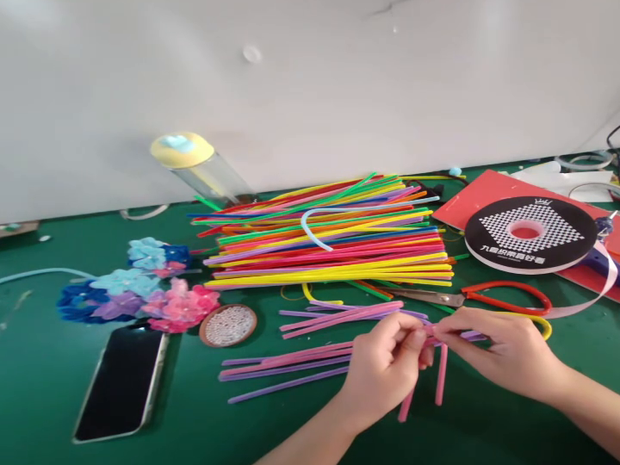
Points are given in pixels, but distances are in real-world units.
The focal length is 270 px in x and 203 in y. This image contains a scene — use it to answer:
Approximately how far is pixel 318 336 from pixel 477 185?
0.37 meters

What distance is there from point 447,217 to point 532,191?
142mm

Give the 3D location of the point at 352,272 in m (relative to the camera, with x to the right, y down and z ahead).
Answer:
(0.053, 0.066, 0.331)

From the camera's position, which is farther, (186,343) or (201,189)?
(201,189)

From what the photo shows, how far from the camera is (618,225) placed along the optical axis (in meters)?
0.26

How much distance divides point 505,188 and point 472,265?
17.9cm

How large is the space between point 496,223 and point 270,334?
34.9 centimetres

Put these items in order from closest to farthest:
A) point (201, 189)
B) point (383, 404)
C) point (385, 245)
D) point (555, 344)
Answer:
point (383, 404) < point (555, 344) < point (385, 245) < point (201, 189)

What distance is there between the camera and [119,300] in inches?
16.07

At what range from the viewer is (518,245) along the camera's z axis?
0.27 m

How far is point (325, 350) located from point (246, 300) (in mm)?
156

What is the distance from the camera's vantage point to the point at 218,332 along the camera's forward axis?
0.38 meters

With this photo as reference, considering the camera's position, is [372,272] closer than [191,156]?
Yes

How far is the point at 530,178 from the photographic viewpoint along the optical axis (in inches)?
14.31

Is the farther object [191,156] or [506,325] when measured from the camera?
[191,156]

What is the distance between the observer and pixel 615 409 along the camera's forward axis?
118 millimetres

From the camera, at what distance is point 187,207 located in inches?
24.78

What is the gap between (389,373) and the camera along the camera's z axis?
18.0 centimetres

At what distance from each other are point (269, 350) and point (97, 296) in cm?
22.0

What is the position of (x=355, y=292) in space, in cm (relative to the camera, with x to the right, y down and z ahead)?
(5.9, 10.4, 34.3)

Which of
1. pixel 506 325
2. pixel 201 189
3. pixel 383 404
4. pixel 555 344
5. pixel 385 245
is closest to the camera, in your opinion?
pixel 506 325

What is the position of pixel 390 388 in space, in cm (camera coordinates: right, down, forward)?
(5.7, 15.5, 17.7)

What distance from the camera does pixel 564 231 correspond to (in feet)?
0.84
